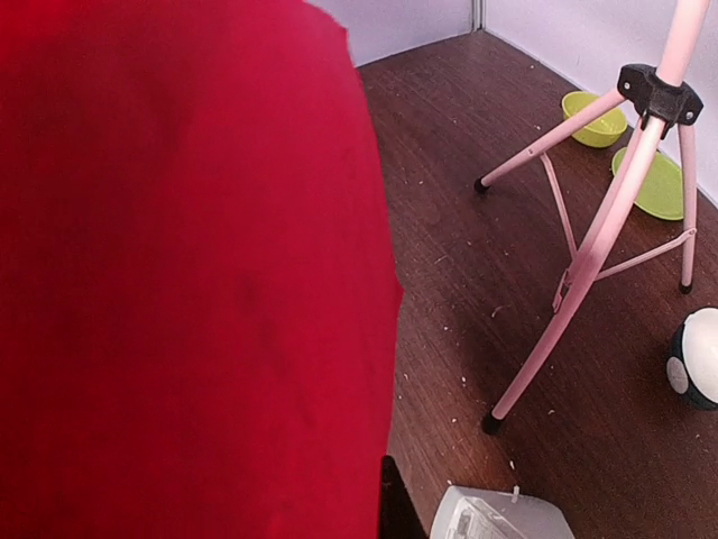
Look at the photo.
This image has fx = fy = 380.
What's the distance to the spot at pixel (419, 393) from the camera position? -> 37.8 cm
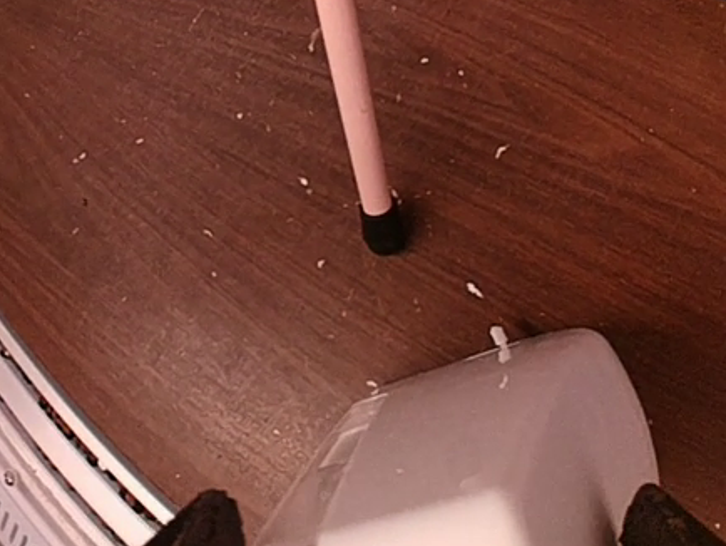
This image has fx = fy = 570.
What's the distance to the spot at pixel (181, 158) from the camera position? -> 31.9 cm
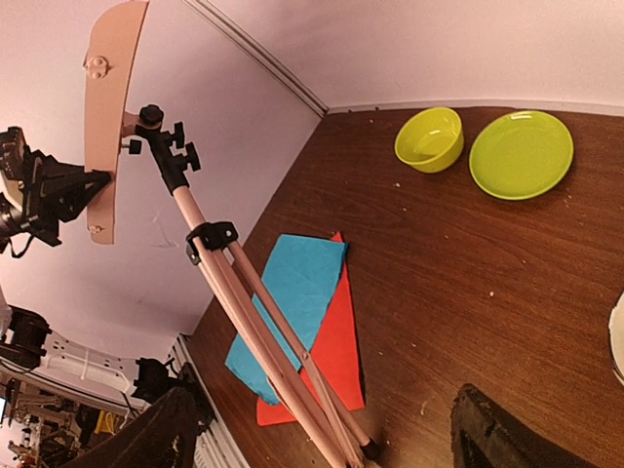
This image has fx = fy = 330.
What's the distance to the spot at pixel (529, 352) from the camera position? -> 27.8 cm
